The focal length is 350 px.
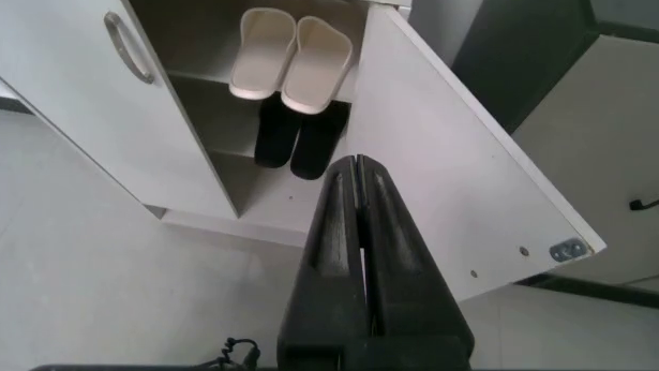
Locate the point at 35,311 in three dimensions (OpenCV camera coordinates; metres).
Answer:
(-0.833, 0.358, 0.984)

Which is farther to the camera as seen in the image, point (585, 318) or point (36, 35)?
point (585, 318)

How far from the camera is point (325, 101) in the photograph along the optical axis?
51.1 centimetres

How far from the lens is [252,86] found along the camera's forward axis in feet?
1.728

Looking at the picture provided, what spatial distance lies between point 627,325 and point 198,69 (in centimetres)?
135.6

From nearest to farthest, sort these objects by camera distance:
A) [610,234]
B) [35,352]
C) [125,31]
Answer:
[125,31]
[610,234]
[35,352]

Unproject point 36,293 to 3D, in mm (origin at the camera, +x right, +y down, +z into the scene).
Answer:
(-844, 311, 1000)

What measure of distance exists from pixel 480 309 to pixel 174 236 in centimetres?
94.9

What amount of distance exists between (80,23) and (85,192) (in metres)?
0.955

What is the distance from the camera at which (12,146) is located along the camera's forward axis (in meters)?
1.166

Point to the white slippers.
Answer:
(290,64)

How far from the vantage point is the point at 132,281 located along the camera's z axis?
101.3cm

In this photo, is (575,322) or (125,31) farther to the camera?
(575,322)

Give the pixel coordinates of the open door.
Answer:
(462, 177)

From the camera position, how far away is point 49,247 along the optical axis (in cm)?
104.6

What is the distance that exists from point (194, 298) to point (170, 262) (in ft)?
0.434

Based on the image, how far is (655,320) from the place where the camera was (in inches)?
41.43

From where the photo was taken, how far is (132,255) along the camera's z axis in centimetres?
103.8

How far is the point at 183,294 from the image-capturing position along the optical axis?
1.004 meters
